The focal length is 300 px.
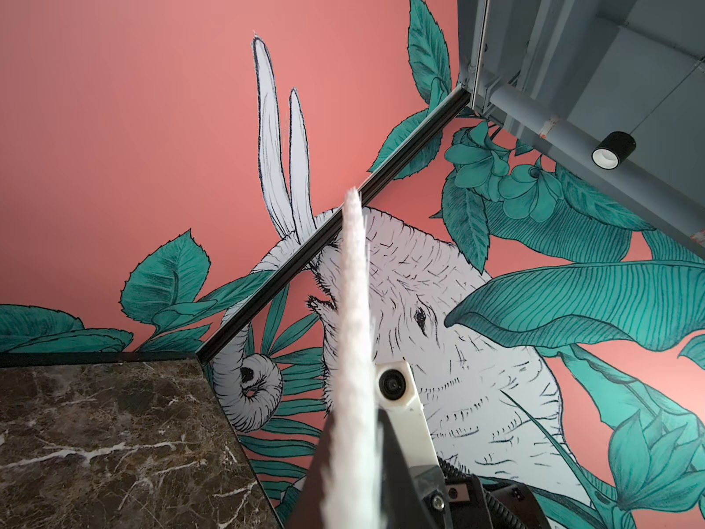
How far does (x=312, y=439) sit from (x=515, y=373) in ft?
1.52

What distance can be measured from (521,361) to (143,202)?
2.384 feet

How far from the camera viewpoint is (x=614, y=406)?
54.0 cm

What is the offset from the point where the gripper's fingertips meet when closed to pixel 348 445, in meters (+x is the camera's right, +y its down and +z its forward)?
(-0.002, -0.002, -0.013)

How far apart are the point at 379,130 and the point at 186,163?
425mm

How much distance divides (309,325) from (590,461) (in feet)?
2.01

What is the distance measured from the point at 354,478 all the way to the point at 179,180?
1.636 feet

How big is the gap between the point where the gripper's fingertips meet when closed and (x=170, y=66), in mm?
439

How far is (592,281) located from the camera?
596 mm

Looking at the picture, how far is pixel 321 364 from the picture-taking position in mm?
730

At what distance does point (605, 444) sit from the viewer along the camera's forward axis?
533 millimetres

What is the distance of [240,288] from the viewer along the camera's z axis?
0.74 metres

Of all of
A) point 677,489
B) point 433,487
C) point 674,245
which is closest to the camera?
point 433,487

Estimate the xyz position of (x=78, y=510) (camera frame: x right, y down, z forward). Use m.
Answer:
(-0.338, 0.284, 0.381)

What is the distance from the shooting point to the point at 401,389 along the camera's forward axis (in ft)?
0.78

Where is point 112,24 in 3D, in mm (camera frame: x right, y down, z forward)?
(-247, -232, 303)

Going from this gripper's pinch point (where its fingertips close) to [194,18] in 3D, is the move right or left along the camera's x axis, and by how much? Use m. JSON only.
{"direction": "left", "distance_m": 0.185}

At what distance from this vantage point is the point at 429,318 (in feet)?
2.23

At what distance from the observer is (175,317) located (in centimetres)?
65.7

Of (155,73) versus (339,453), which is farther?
(155,73)

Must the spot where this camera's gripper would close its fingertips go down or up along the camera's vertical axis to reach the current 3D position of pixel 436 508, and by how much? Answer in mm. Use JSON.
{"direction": "down", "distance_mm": 85}

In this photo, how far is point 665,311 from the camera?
1.795ft

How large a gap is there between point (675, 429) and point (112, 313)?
99.9 cm

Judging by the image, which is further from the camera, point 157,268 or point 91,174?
point 157,268

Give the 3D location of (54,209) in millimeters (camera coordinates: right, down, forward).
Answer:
(-375, -65, 378)

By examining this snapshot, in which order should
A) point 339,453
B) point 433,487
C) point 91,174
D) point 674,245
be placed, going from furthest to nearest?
point 674,245
point 91,174
point 433,487
point 339,453

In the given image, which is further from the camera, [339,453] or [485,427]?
[485,427]
